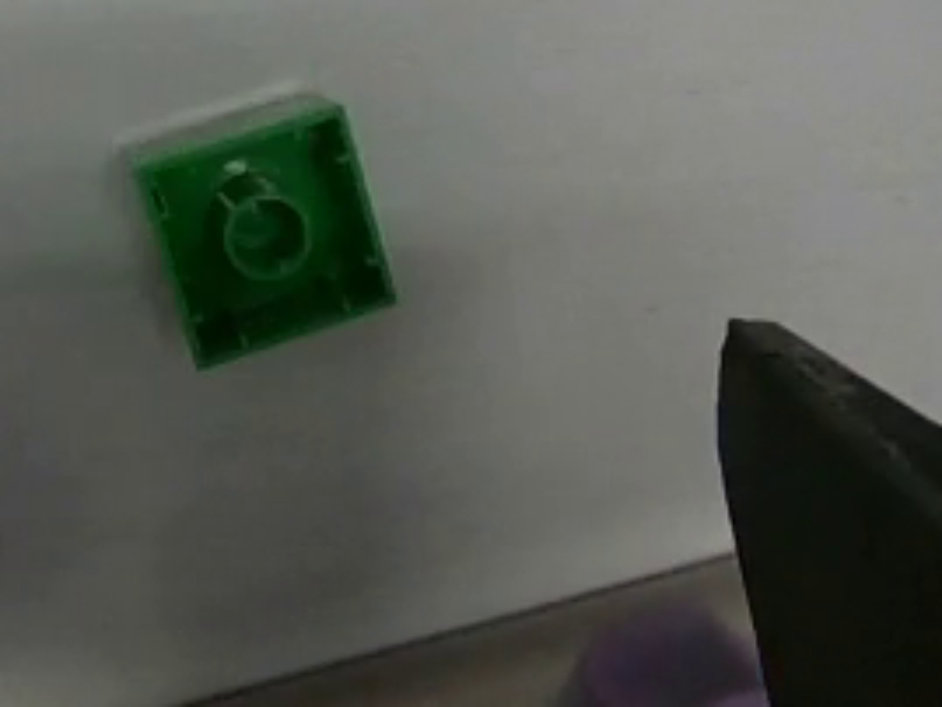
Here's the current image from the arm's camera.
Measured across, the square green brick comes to 3 cm.
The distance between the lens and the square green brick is 20 cm.
